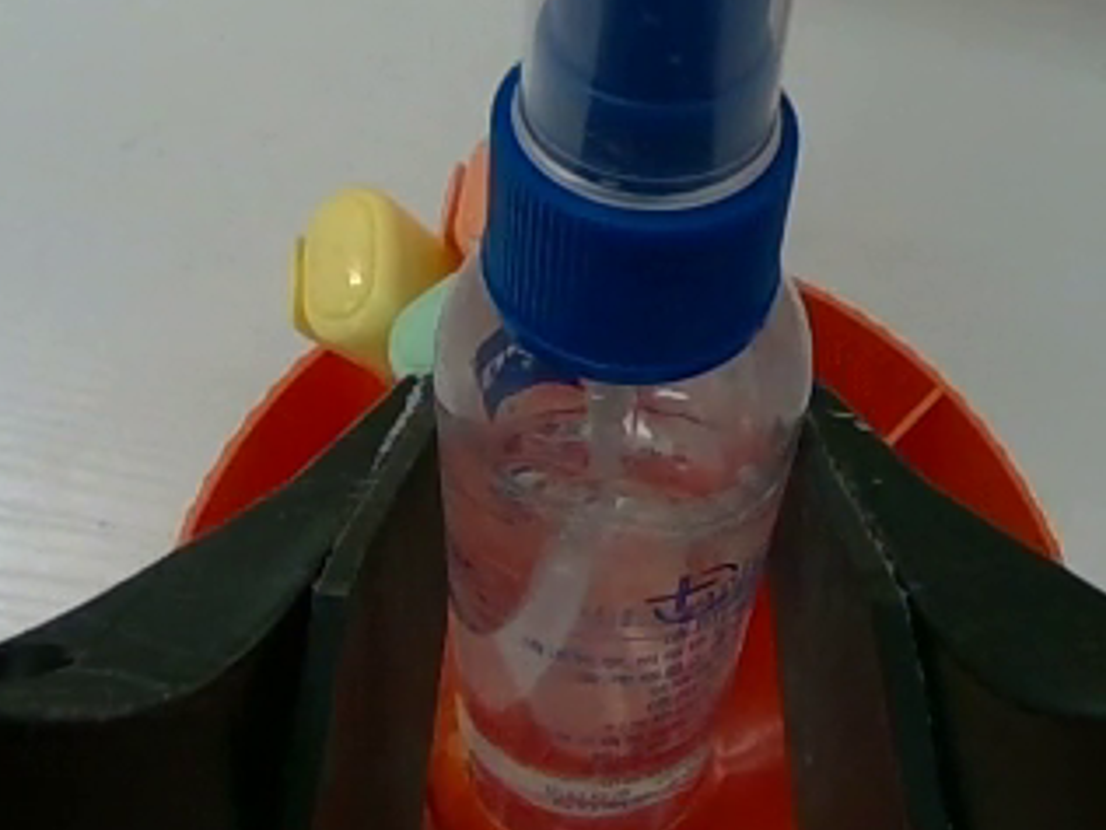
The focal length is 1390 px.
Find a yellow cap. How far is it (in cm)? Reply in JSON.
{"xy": [362, 271], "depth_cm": 18.6}
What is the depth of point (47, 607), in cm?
28.1
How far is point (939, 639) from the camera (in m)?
0.076
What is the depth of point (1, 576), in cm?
28.2
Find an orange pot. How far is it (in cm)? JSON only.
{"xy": [950, 429], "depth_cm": 23.5}
